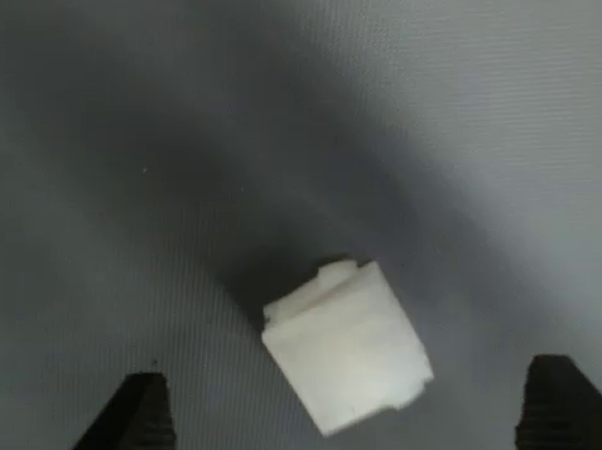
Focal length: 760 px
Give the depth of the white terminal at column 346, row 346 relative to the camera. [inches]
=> Roughly 5.5 inches
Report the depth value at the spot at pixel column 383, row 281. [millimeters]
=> Roughly 139 millimeters
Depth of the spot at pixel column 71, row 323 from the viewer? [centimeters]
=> Roughly 14.7 centimeters
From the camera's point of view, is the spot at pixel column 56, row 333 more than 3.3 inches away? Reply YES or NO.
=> YES
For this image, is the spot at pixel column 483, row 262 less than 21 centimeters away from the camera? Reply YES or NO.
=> YES
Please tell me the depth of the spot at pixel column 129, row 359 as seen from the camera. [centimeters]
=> Roughly 15.0 centimeters
